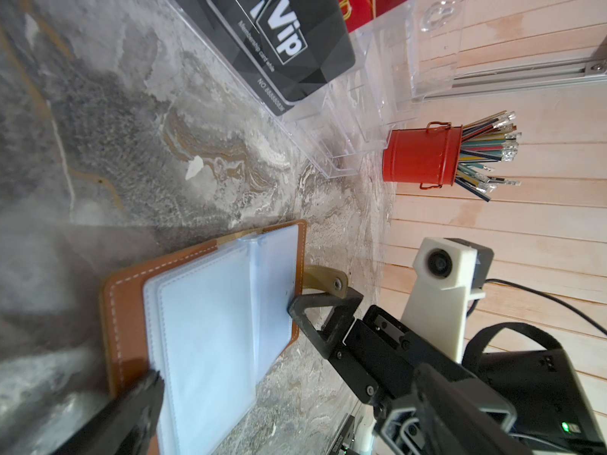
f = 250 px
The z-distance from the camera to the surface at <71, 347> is 0.081 metres.
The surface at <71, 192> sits 0.077 metres from the camera.
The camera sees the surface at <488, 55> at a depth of 0.609 metres.
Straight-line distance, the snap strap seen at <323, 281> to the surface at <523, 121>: 0.706 metres.
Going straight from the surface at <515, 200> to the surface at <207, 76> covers 0.751 metres.
